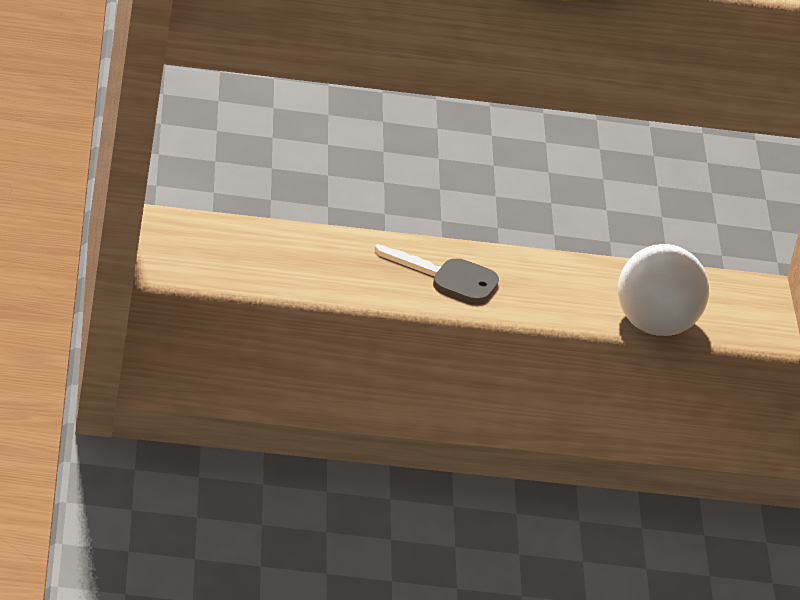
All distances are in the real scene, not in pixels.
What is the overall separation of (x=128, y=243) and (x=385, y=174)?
279 millimetres

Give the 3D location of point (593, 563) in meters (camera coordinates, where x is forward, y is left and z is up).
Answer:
(1.485, -0.080, -0.110)

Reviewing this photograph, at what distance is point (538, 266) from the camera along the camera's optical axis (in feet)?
5.35

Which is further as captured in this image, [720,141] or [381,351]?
[720,141]

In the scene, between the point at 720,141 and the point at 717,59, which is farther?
the point at 720,141

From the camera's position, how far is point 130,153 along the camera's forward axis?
1.42 meters

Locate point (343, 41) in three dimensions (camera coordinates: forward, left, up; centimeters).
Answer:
(140.4, 2.2, 10.2)

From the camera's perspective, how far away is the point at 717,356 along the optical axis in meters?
1.59

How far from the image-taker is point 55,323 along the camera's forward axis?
9.511 ft

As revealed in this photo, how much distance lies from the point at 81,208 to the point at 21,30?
0.29 meters

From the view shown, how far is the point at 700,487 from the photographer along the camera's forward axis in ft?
5.02

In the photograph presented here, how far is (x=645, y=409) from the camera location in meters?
1.55

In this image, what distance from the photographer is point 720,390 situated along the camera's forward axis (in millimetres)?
1574

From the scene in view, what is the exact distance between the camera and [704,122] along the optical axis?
142.3cm

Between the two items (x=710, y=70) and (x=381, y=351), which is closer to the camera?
(x=710, y=70)

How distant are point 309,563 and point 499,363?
0.515 feet

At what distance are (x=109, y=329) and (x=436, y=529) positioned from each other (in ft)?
0.52

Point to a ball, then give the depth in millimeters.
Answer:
(663, 290), 1574 millimeters
